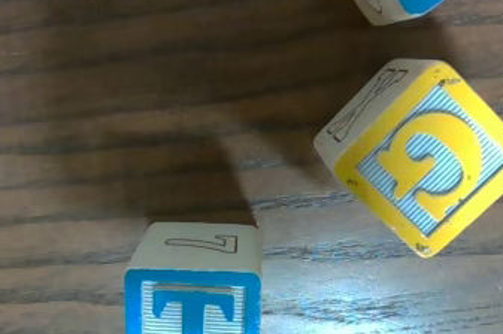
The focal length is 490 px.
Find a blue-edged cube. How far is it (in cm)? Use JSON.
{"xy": [194, 272], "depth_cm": 10.3}
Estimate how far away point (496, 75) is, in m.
0.12
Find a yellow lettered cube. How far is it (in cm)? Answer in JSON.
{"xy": [420, 148], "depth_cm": 9.6}
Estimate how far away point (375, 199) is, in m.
0.10
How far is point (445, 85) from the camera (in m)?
0.09
